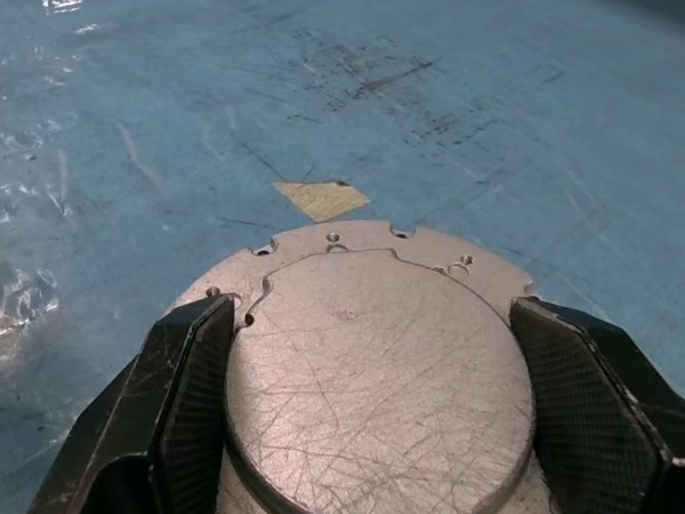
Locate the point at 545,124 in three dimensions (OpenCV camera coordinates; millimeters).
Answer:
(89, -58, 237)

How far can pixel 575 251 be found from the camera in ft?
0.602

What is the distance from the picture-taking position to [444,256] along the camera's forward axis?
11.9cm

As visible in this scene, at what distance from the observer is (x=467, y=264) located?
0.386 feet

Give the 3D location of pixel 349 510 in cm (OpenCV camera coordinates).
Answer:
(0.1, 3.6, 7.4)

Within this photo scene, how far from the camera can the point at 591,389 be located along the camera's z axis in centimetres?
7.6

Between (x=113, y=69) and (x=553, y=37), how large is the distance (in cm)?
23.6

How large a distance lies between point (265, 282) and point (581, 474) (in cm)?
6.3

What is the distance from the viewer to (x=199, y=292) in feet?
0.361

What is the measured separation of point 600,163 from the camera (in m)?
0.221

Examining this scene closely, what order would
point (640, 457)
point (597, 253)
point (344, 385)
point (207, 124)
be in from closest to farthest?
1. point (640, 457)
2. point (344, 385)
3. point (597, 253)
4. point (207, 124)

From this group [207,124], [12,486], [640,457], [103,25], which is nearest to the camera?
[640,457]

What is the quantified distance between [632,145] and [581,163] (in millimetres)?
33

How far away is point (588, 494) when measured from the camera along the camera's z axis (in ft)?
0.246

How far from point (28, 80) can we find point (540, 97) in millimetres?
235

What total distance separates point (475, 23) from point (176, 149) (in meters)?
0.195

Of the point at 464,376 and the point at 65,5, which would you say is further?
the point at 65,5

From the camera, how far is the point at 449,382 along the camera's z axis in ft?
0.295

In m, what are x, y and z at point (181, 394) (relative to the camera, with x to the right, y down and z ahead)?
(-0.022, 0.019, 0.070)

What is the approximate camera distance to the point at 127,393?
0.069 meters

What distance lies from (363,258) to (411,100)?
15.0 centimetres

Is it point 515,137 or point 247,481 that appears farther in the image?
point 515,137

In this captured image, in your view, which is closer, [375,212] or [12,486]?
[12,486]
